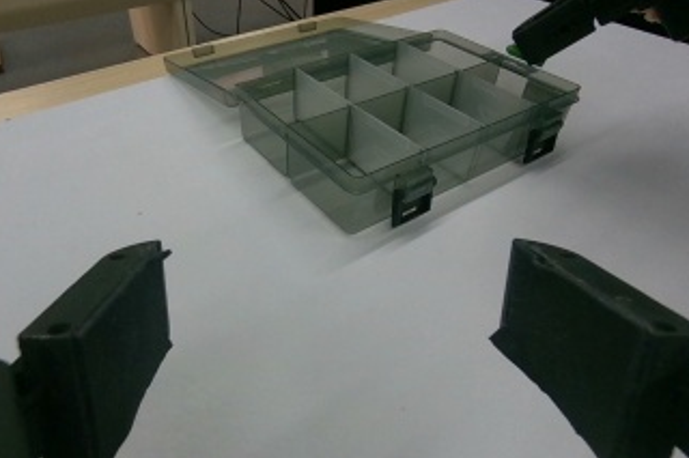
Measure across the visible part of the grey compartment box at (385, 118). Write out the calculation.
Physical size ≈ 22.2 cm
Opposite edges: (246, 141), (578, 88)
Size in the image = √((578 - 246)² + (141 - 88)²) = 336 px
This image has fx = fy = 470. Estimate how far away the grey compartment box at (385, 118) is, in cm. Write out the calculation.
Depth = focal length × physical size / size in the image = 470 × 22.2 / 336 = 31.1 cm
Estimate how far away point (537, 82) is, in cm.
32.9
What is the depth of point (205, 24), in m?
2.22
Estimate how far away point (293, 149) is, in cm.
26.4
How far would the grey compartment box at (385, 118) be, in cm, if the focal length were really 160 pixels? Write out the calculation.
Depth = focal length × physical size / size in the image = 160 × 22.2 / 336 = 10.6 cm
